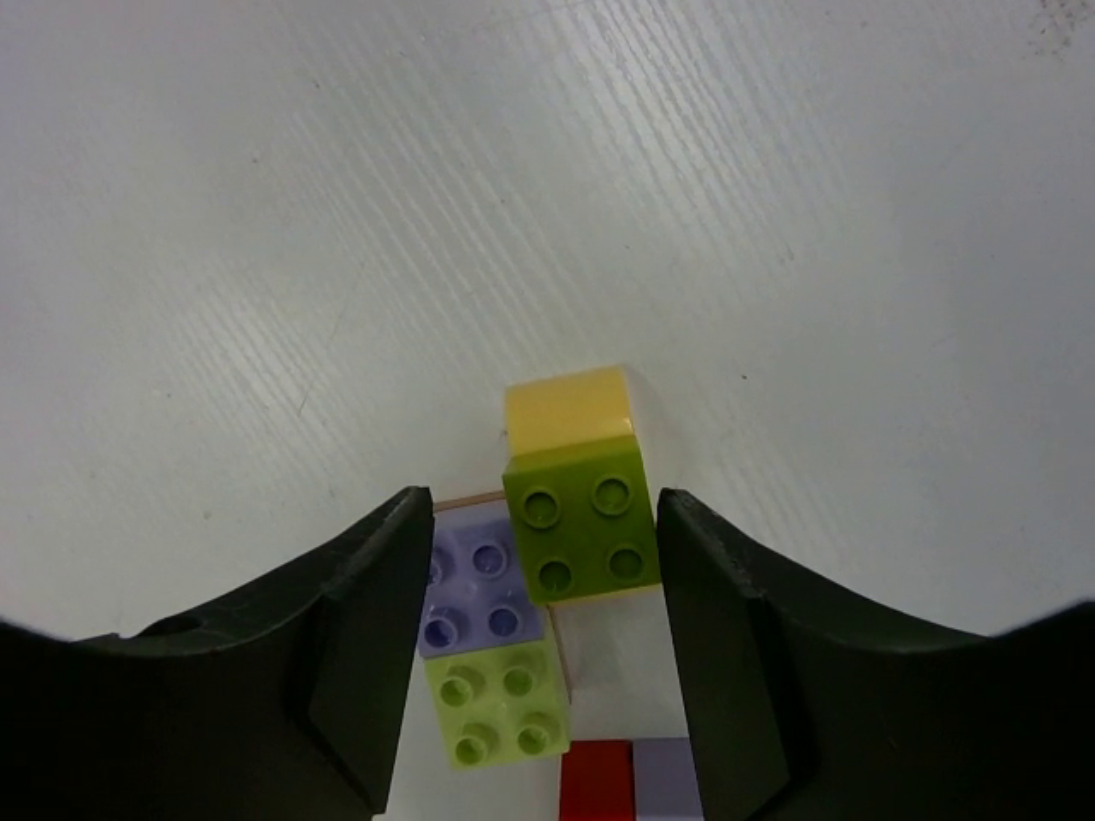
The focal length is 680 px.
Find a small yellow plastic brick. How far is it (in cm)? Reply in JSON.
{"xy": [575, 409], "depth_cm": 16.5}
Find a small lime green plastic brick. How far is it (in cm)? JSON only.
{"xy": [579, 496], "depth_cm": 14.9}
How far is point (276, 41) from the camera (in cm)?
17.6
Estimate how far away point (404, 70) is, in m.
0.175
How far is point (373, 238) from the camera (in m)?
0.182
